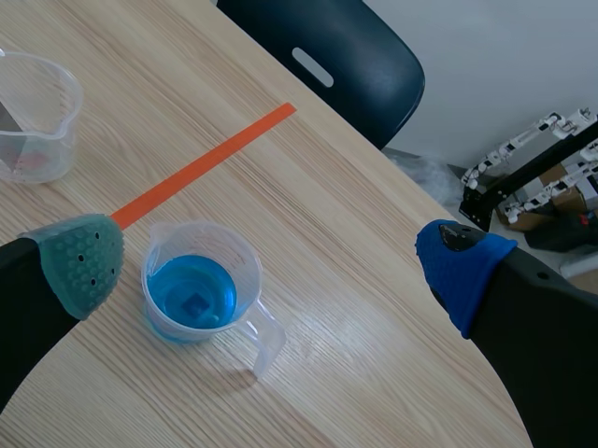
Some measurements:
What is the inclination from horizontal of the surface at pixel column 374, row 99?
~70°
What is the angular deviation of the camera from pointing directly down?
~38°
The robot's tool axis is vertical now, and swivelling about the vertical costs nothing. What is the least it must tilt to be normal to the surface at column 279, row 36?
~81°
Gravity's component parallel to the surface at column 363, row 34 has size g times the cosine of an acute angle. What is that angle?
~38°
